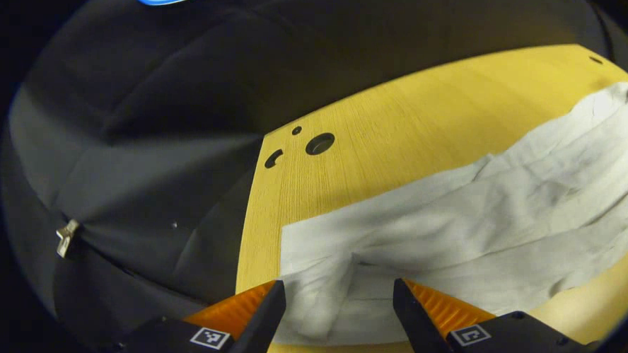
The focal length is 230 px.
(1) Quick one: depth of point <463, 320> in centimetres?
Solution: 6.6 cm
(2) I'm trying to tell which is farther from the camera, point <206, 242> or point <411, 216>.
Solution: point <206, 242>
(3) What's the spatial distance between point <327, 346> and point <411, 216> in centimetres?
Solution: 15.6 cm
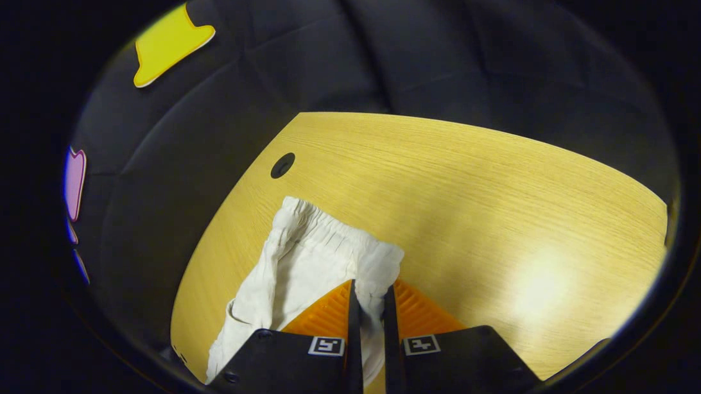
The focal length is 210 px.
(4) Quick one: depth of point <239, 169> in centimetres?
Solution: 43.8 cm
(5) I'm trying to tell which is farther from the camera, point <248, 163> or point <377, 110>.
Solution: point <377, 110>
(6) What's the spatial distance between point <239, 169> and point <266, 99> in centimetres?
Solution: 19.7 cm
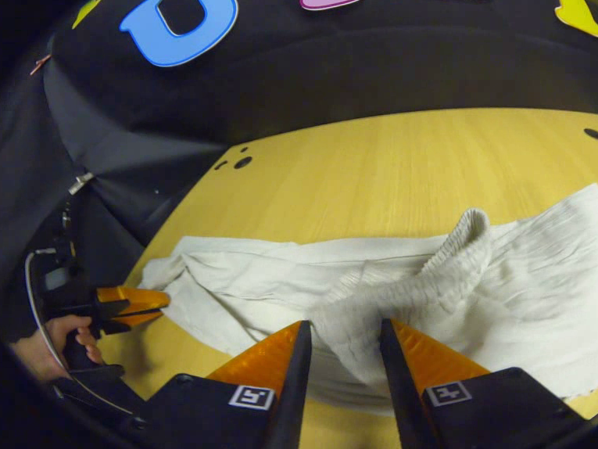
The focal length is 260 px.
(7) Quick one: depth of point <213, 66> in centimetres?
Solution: 37.2 cm
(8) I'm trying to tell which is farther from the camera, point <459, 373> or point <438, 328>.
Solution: point <438, 328>
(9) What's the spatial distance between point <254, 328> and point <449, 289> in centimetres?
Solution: 16.6 cm
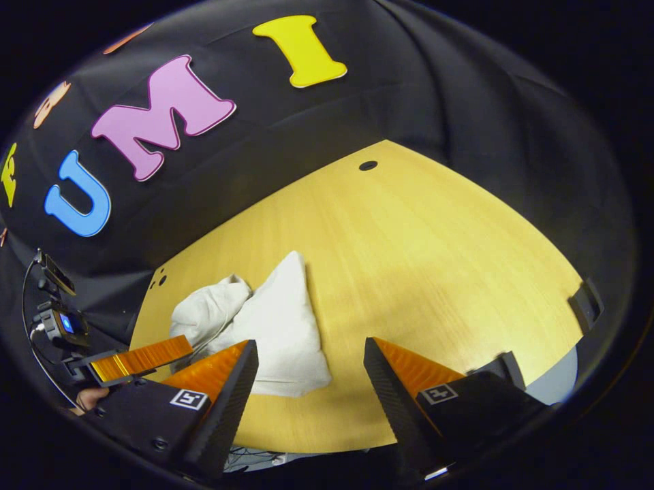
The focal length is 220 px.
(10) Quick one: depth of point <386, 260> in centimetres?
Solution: 32.9 cm
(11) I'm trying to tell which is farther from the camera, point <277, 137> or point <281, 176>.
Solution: point <281, 176>
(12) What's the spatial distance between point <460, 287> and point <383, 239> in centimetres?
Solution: 16.0 cm
